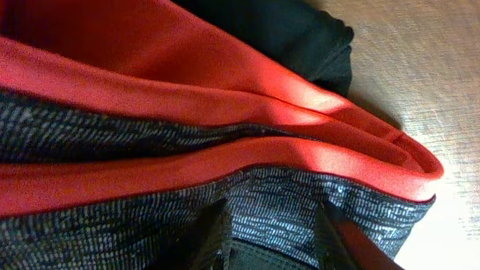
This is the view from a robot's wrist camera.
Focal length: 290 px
Question for the scene: gripper goes 2cm ahead in its facing direction — is the black fabric located at [293, 32] still beyond it? Answer yes or no. yes
pointing at the black fabric located at [293, 32]: required horizontal and vertical move
(Unit: cm) right: 0.8cm, up: 5.4cm
